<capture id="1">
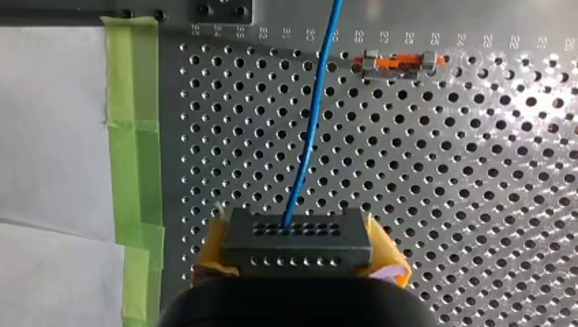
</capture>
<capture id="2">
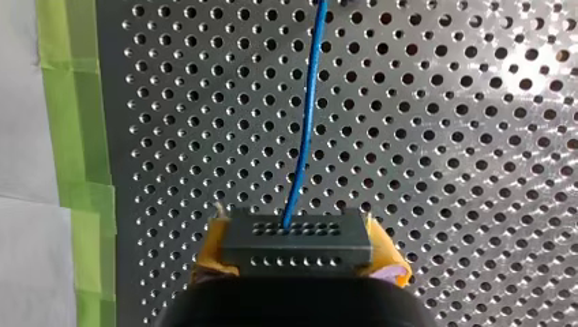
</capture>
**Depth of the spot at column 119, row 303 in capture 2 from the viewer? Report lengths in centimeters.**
38.3

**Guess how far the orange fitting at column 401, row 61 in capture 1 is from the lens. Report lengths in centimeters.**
18.5

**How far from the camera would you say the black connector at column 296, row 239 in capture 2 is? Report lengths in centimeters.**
11.4

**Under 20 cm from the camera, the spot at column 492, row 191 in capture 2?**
No

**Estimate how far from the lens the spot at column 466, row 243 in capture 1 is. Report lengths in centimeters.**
36.1

